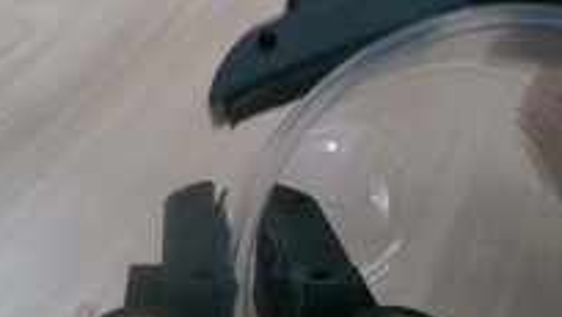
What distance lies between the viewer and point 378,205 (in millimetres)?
176

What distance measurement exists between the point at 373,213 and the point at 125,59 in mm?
112

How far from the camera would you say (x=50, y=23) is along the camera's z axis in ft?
0.719

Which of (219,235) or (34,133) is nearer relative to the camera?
(219,235)

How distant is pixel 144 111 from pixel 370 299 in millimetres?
152

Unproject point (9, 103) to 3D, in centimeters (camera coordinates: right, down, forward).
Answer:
(-9.1, -1.9, 19.0)

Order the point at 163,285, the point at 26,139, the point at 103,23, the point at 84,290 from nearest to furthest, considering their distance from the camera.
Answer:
the point at 163,285 < the point at 84,290 < the point at 26,139 < the point at 103,23

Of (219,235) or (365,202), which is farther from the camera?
(365,202)

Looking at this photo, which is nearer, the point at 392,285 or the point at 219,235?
the point at 219,235

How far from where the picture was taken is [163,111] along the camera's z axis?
0.714ft

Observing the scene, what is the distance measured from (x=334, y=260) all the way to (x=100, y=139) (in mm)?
136

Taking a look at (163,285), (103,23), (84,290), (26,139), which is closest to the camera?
(163,285)

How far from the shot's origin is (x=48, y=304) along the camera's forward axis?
156mm

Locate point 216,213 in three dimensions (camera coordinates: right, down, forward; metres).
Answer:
(-0.011, 0.009, 0.096)

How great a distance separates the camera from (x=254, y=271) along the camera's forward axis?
0.089 metres

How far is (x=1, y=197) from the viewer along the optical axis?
16.9 centimetres

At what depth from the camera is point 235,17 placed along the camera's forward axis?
0.269 metres

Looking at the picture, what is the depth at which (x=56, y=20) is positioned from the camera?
0.725ft

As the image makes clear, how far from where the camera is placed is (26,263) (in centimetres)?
16.0

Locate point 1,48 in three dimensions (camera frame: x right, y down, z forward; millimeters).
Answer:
(-99, -40, 202)

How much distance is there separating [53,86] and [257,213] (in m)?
0.140

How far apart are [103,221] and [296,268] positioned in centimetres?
11.5
